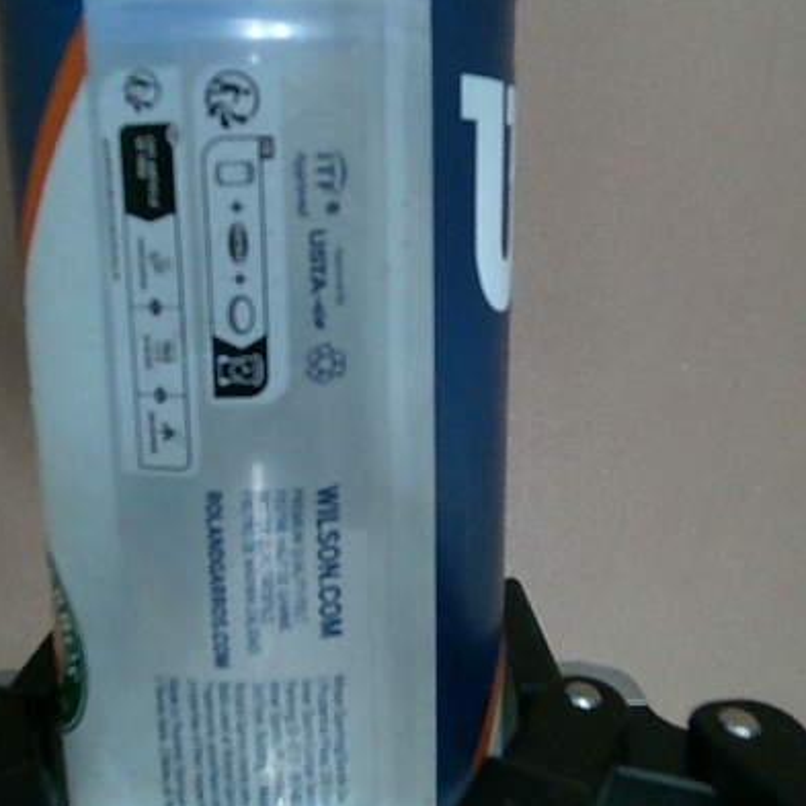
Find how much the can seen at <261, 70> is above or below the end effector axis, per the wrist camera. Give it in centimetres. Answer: 9.6 up
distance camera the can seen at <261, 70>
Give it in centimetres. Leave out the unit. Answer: 8.8
